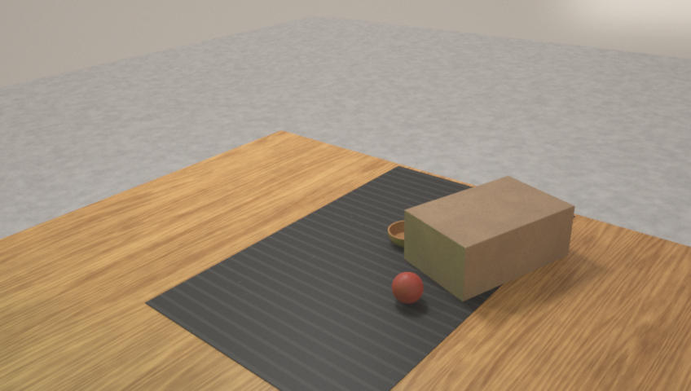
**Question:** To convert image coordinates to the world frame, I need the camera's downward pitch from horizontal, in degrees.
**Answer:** roughly 26°

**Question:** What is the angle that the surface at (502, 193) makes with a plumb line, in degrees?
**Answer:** roughly 90°

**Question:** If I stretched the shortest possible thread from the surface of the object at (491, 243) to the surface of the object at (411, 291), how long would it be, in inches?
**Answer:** roughly 1.5 in

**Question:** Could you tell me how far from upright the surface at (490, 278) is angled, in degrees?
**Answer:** roughly 0°

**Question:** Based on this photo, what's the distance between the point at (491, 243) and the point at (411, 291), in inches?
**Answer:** roughly 4.9 in

